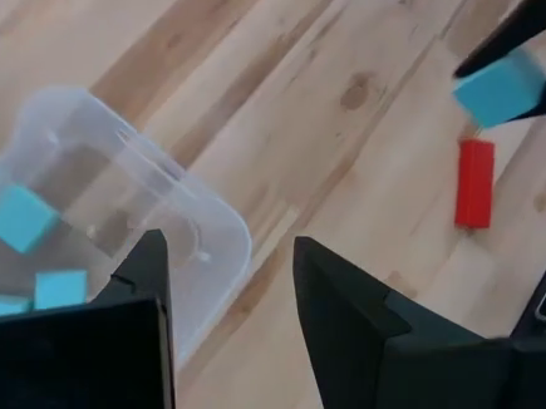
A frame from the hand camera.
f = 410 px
Operator: If the robot must leave behind whichever item appears nearer the bottom of the photo, which of the red block at x=476, y=159 or the blue bar block at x=498, y=93 does it take? Format: JSON
Robot: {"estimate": "the blue bar block"}
Operator: Moving at the same steady speed straight from the camera, which could the gripper reach last, the blue bar block at x=498, y=93 or the red block at x=476, y=159? Format: JSON
Robot: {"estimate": "the red block"}
Operator: If a printed copy of the photo were rotated by 180 degrees once, where would the blue bar block at x=498, y=93 be, left or right? Format: JSON
Robot: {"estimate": "left"}
Operator: From the viewpoint of someone looking out from the camera, is the red block at x=476, y=159 on their right or left? Format: JSON
Robot: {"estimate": "right"}
Operator: After a vertical flip of this frame, where would the blue bar block at x=498, y=93 appear: left or right? Format: JSON
Robot: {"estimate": "right"}
Operator: In a depth visualization where nearer surfaces are drawn brighter, which would appear brighter, the blue bar block at x=498, y=93 or the red block at x=476, y=159? Format: JSON
Robot: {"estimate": "the blue bar block"}
